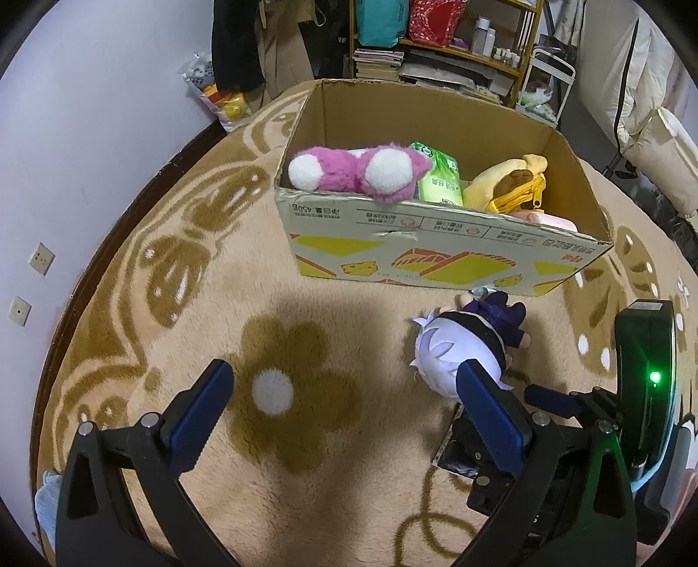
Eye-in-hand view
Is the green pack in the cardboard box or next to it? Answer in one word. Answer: in
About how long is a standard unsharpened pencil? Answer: about 19 cm
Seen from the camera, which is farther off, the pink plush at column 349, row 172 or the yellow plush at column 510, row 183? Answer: yellow plush
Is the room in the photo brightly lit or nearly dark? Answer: brightly lit
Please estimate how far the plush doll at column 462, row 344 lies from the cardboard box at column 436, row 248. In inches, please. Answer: 2.5
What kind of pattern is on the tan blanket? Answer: brown flowers
